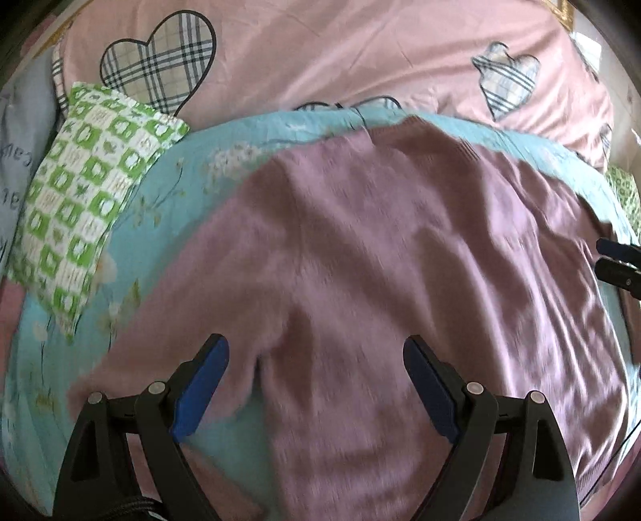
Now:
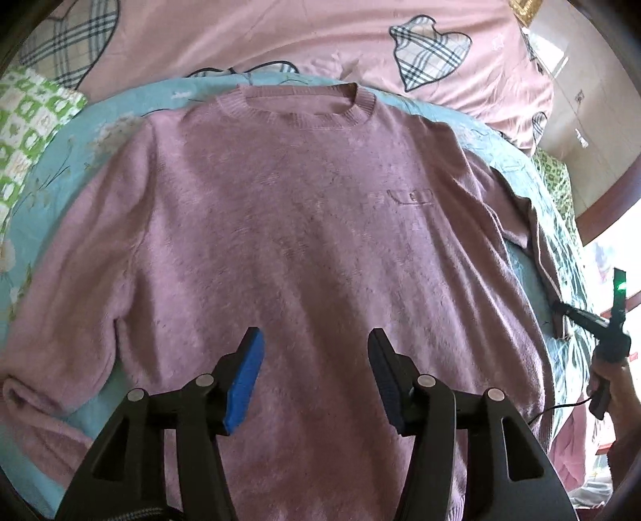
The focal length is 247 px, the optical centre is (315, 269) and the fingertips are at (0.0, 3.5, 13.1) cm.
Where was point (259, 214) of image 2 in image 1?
[396, 252]
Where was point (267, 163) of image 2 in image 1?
[398, 201]
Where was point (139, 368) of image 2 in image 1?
[287, 397]
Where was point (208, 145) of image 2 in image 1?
[344, 182]
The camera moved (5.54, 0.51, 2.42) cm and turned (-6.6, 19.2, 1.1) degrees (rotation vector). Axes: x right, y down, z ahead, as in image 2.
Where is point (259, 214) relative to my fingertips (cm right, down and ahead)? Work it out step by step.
In image 1: (396, 252)
Lens distortion: too large to triangulate
Estimated depth ≈ 21.2 cm
Right of the camera ≈ -5.0 cm
Down from the camera ≈ -4.9 cm
From the fingertips = (right, down, depth) - fingertips = (-5.0, -4.9, 21.2) - (0.0, 3.5, 13.1) = (-5.0, -8.4, 8.1) cm
Is that point where the fingertips would close? no
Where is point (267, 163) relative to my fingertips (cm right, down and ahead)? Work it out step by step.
In image 1: (398, 201)
Lens distortion: too large to triangulate
Estimated depth ≈ 23.0 cm
Right of the camera ≈ -4.8 cm
Down from the camera ≈ -10.7 cm
From the fingertips = (right, down, depth) - fingertips = (-4.8, -10.7, 23.0) - (0.0, 3.5, 13.1) = (-4.8, -14.2, 9.9) cm
Is that point where the fingertips would close? no
